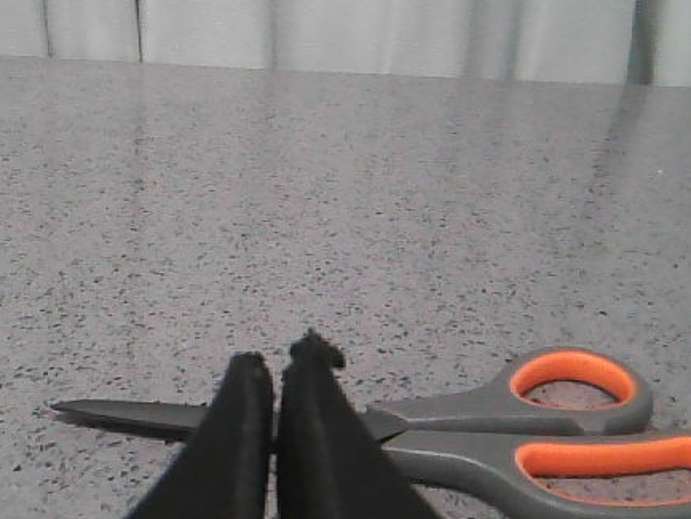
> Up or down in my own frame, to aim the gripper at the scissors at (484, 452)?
down
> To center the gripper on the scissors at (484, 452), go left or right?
right
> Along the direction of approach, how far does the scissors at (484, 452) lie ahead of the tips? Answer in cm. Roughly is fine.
9 centimetres
